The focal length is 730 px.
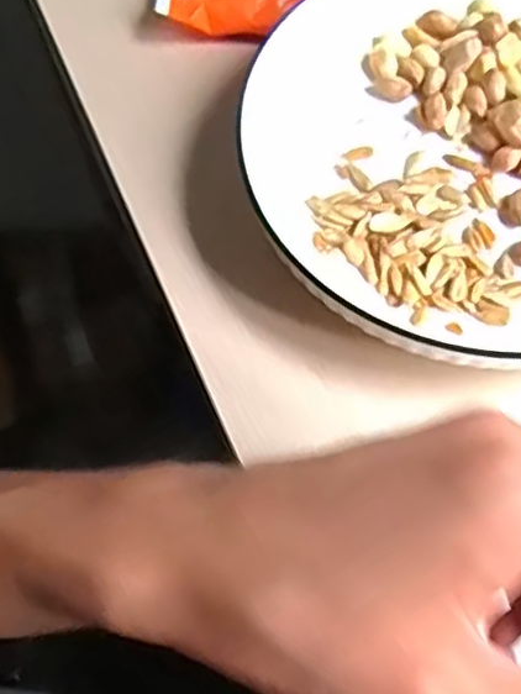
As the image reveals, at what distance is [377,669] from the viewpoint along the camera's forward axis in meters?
0.140

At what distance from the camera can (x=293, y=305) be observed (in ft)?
0.906

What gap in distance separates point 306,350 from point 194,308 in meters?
0.046

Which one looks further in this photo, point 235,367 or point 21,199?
point 21,199

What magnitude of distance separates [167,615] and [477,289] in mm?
163

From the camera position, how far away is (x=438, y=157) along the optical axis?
0.968 ft

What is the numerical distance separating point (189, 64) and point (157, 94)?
19 millimetres

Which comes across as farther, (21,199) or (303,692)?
(21,199)

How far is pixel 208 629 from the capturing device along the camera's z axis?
6.32 inches

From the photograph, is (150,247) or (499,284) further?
(150,247)

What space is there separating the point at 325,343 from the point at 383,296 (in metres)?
0.027

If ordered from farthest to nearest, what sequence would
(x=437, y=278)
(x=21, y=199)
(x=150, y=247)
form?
(x=21, y=199) → (x=150, y=247) → (x=437, y=278)

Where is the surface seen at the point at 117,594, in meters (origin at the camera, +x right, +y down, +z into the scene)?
(-0.033, 0.057, 0.169)

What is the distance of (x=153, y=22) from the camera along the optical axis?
344mm

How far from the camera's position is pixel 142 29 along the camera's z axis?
0.346 metres

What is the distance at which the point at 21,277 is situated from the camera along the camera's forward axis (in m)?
0.957

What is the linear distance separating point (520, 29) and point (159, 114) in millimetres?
155

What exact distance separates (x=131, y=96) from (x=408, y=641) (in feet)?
0.871

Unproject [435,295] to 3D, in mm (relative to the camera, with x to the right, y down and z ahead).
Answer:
(63, -18, 263)

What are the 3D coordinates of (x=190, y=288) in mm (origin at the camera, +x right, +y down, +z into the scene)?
(-26, -22, 289)

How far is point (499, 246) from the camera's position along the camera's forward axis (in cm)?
27.4

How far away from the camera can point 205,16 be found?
0.329 meters

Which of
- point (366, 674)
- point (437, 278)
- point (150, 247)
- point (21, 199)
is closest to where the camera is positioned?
point (366, 674)
